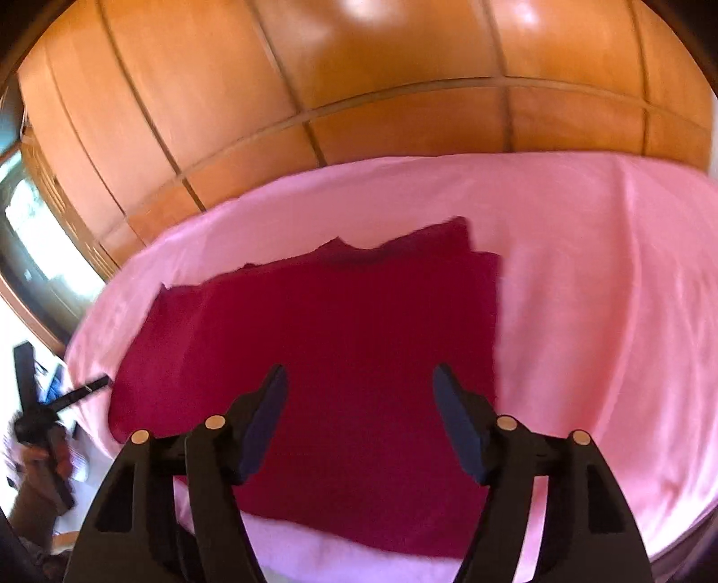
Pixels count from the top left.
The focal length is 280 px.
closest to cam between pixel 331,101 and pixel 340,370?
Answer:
pixel 340,370
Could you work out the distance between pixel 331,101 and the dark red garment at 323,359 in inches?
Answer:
approximately 18.3 inches
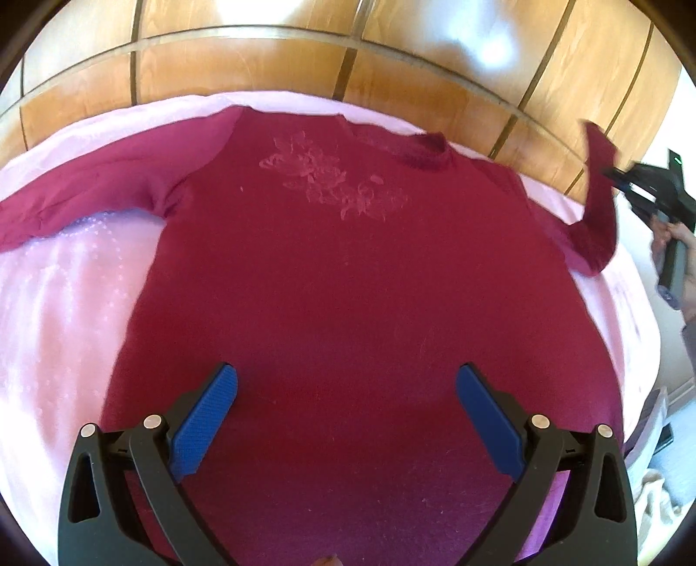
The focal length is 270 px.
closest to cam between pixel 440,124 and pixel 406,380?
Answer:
pixel 406,380
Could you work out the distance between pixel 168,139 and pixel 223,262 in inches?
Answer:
approximately 7.7 inches
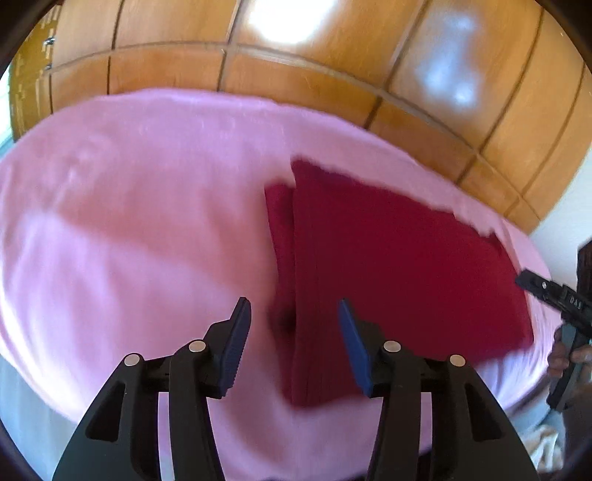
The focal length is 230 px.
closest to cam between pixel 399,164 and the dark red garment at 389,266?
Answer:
the dark red garment at 389,266
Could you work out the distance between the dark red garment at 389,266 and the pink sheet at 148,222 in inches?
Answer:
approximately 9.6 inches
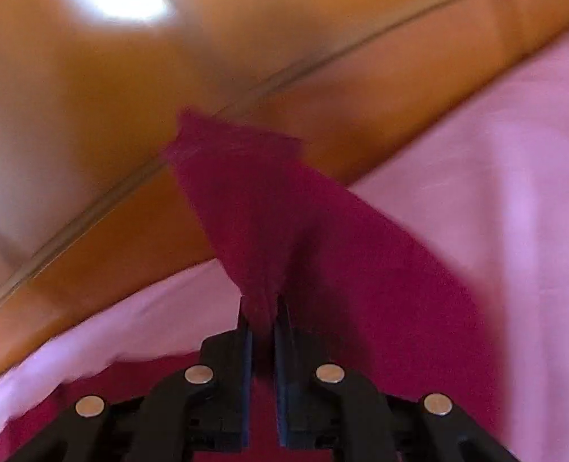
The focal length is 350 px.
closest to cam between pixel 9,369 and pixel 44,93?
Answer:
pixel 44,93
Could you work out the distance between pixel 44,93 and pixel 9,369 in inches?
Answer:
approximately 23.2 inches
